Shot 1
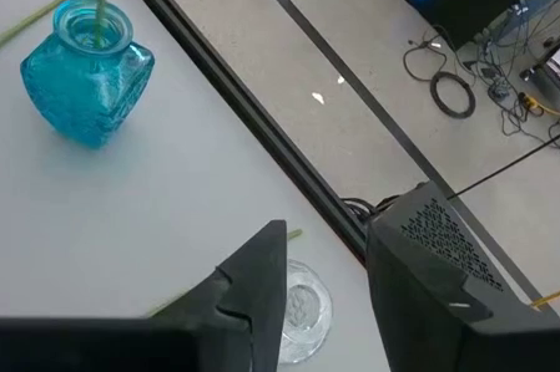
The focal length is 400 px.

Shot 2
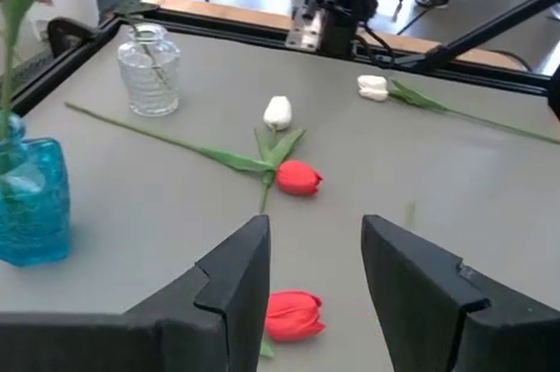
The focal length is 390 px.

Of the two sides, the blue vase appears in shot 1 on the left.
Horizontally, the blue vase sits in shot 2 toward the left.
